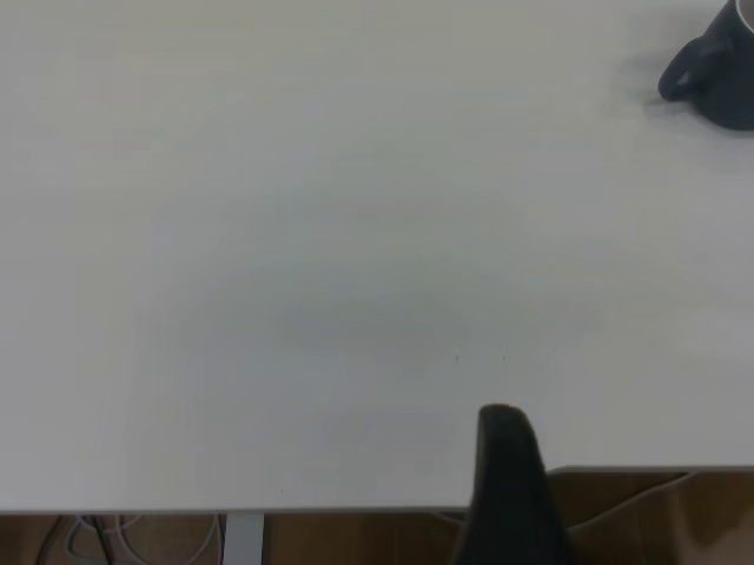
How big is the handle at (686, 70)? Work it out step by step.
Actual size: about 5.8 cm
Endpoints: (663, 97), (715, 38)
Size in pixels = sqrt((715 - 663)^2 + (97 - 38)^2) = 79 px
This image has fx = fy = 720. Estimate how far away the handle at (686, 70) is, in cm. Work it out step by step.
Depth = focal length * actual size / size in pixels = 720 * 5.8 / 79 = 52.9 cm
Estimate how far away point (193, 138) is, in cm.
57.6
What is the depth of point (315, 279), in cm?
52.5
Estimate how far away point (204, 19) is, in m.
0.630
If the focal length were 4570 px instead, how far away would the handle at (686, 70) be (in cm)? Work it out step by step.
Depth = focal length * actual size / size in pixels = 4570 * 5.8 / 79 = 335.5 cm
